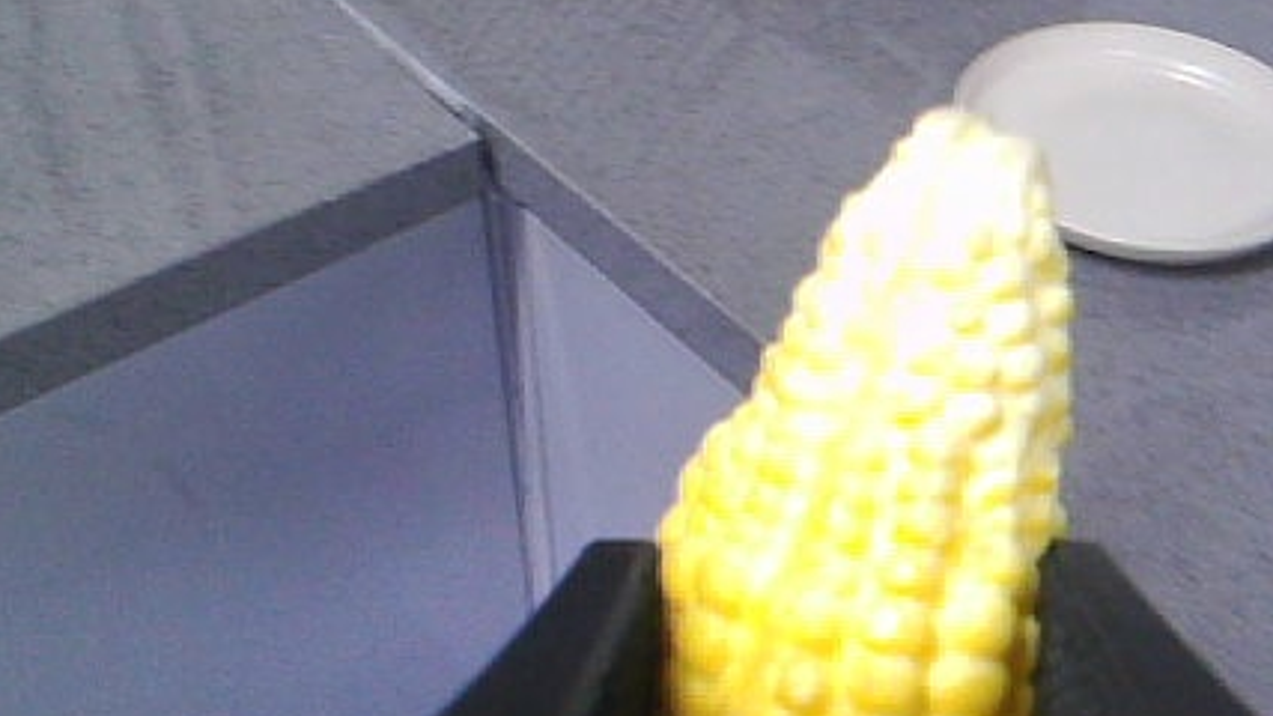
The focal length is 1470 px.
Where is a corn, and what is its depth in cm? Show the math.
Location: (895, 389)
Endpoints: (660, 571), (1039, 584)
Size in the image = sqrt((1039 - 660)^2 + (584 - 571)^2) = 379 px
Real size: about 2.8 cm
Depth = focal length * real size / size in the image = 1470 * 2.8 / 379 = 10.9 cm
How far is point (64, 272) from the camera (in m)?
0.670
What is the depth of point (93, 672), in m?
0.855
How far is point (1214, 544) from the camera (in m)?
0.600
